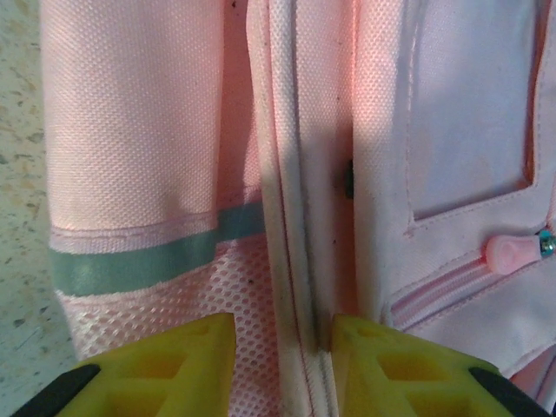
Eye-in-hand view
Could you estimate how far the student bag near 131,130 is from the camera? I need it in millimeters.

78 millimeters.

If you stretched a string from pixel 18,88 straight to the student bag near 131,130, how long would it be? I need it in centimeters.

5.5 centimeters.

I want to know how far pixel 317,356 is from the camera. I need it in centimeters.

10.1 centimeters.

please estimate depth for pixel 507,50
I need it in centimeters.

13.7 centimeters.

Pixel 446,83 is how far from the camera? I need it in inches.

4.7 inches.

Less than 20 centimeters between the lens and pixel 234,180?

Yes.

